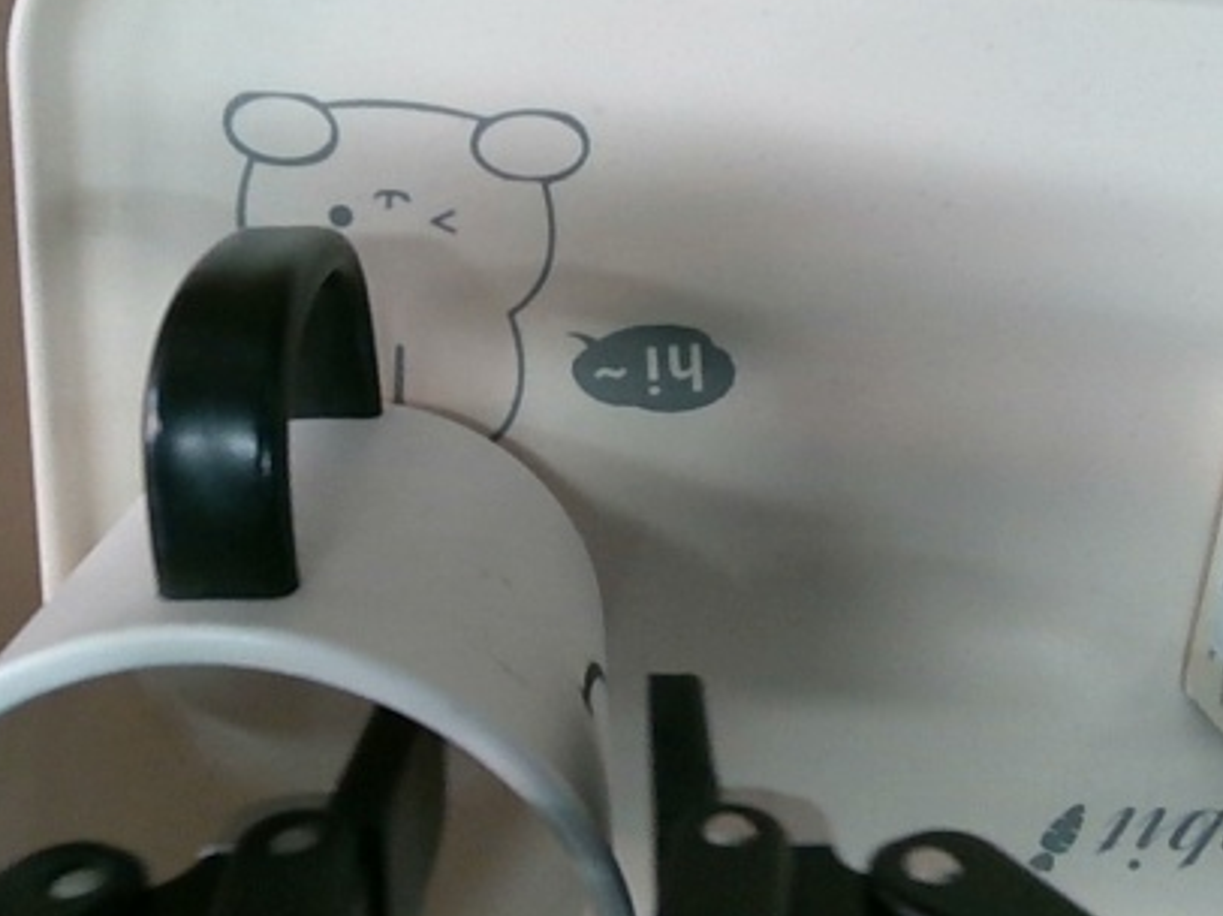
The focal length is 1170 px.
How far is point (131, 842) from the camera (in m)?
0.190
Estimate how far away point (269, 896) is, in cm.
10.6
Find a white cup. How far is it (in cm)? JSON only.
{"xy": [137, 724], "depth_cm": 20.8}
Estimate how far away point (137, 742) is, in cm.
20.5
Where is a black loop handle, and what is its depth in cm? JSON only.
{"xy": [263, 348], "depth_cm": 13.3}
